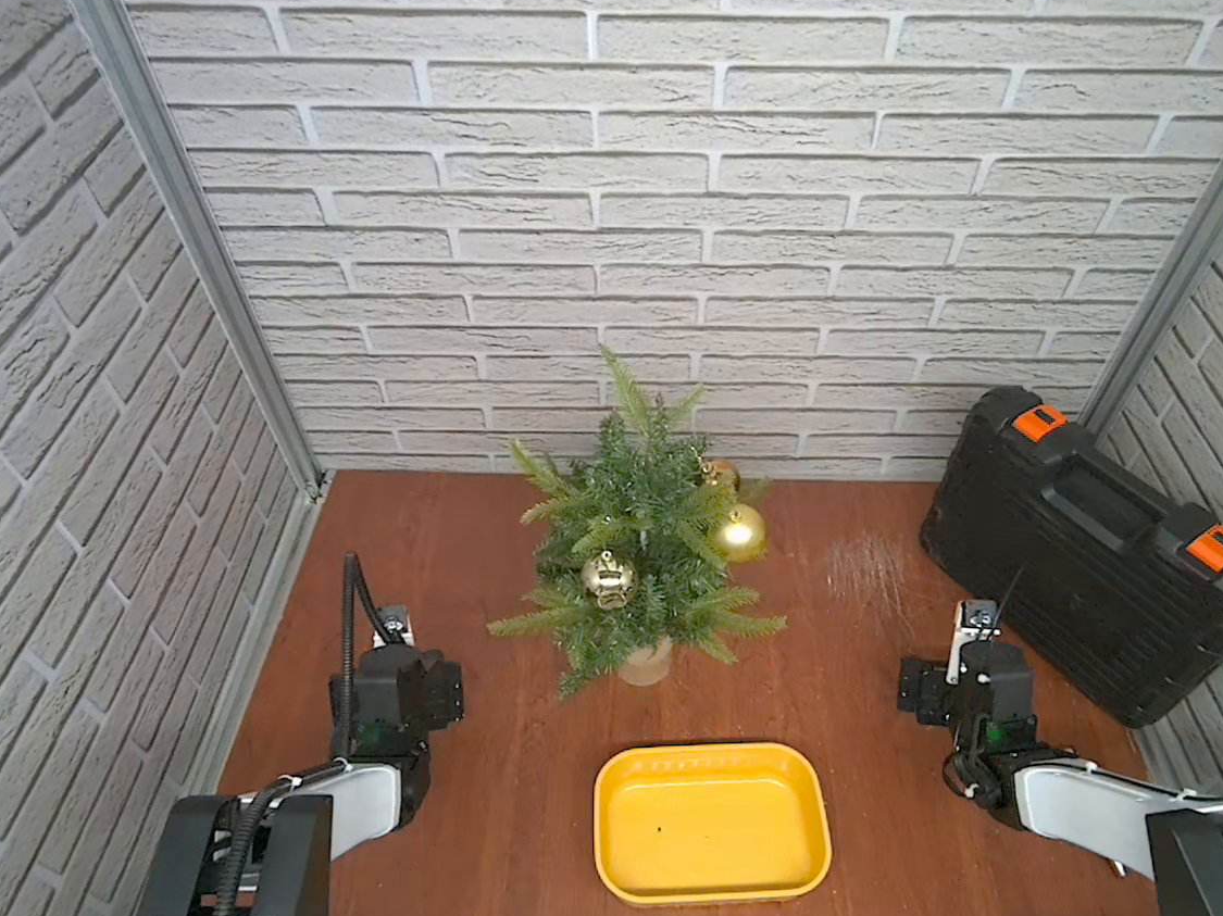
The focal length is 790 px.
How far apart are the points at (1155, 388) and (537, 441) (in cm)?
86.6
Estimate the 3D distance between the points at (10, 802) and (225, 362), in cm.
58.2
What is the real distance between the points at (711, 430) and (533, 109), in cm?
51.4
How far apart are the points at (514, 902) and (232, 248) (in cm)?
84.6
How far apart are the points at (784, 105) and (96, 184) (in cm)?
70.5
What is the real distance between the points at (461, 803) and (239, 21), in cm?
85.0
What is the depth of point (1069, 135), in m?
0.873
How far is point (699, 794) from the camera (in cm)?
90.2
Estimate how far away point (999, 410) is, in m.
0.927
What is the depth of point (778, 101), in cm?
84.7
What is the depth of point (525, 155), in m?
0.891
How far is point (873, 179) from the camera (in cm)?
91.6
